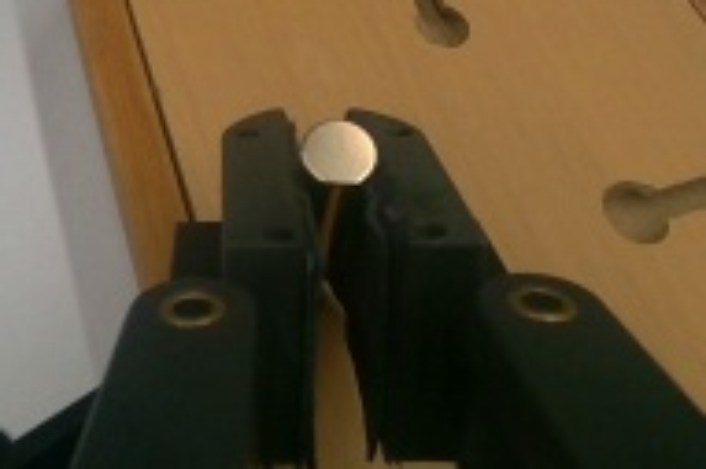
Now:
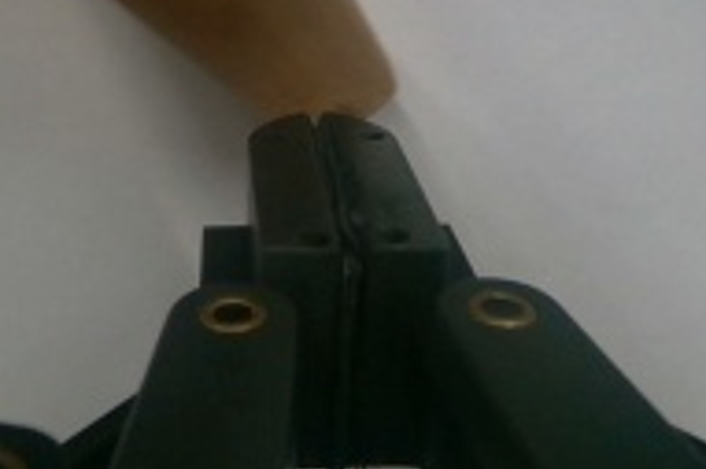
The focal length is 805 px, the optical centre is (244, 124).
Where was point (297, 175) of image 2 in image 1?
on the gripper
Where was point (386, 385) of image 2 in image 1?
on the gripper
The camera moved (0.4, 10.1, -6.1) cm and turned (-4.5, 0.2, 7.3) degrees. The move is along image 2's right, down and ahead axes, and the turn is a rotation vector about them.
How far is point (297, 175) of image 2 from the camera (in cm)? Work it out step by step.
Match in image 1: it moves with the camera, so can't triangulate
Estimated depth ≈ 9.0 cm
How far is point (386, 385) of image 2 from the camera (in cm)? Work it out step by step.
Match in image 1: it moves with the camera, so can't triangulate
Estimated depth ≈ 7.8 cm
